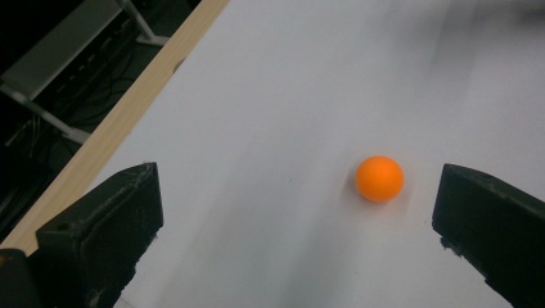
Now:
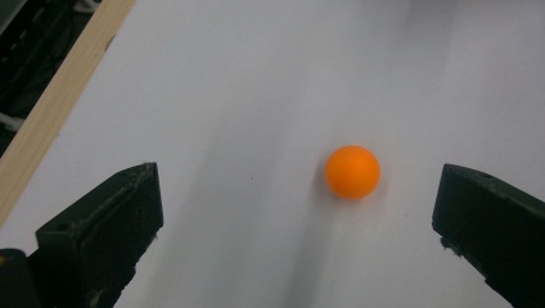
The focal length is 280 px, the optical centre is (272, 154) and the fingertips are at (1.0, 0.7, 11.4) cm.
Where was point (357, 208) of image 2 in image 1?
[381, 212]
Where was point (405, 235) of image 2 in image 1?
[422, 238]
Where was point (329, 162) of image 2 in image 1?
[359, 170]
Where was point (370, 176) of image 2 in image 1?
[394, 183]
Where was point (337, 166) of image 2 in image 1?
[365, 174]
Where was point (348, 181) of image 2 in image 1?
[374, 187]
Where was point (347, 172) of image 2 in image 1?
[373, 179]
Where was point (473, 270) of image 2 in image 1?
[474, 270]
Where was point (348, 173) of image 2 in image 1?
[374, 181]
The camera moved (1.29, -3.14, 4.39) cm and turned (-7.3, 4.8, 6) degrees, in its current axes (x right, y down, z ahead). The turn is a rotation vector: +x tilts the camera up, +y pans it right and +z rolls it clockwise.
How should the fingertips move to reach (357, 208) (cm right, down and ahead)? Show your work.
Same point in image 1: (381, 212)
Lens distortion: small
Without the rotation = (381, 212) rotated by (7.3, -4.8, -6) degrees = (357, 165)
Parallax in y = 165 - 208 = -43 px
Pixels from centre = 165 - 154 = 11 px
Depth = (focal length * move down - pixels from centre * move ahead) / parallax = (280 * (-3.14) - 11 * 4.39) / (-43) = (-879.2 - 48.29) / (-43) = -927.49 / (-43) = 21.6 cm
Right of the camera = (x - centre x) * depth / focal length = (357 - 272) * 21.6 / 280 = 6.6 cm
Down from the camera = (y - centre y) * depth / focal length = (208 - 154) * 21.6 / 280 = 4.2 cm
Offset = (right, down, depth) - fingertips = (6.6, 4.2, 21.6) - (1.0, 0.7, 11.4) = (5.6, 3.5, 10.2) cm
Would closing now pinch that exact spot? no
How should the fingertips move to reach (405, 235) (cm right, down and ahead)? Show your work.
Same point in image 1: (422, 238)
Lens distortion: small
Without the rotation = (422, 238) rotated by (7.3, -4.8, -6) degrees = (395, 184)
Parallax in y = 184 - 235 = -51 px
Pixels from centre = 184 - 154 = 30 px
Depth = (focal length * move down - pixels from centre * move ahead) / parallax = (280 * (-3.14) - 30 * 4.39) / (-51) = (-879.2 - 131.7) / (-51) = -1010.9 / (-51) = 19.8 cm
Right of the camera = (x - centre x) * depth / focal length = (405 - 272) * 19.8 / 280 = 9.4 cm
Down from the camera = (y - centre y) * depth / focal length = (235 - 154) * 19.8 / 280 = 5.7 cm
Offset = (right, down, depth) - fingertips = (9.4, 5.7, 19.8) - (1.0, 0.7, 11.4) = (8.4, 5.0, 8.4) cm
Would closing now pinch that exact spot? no
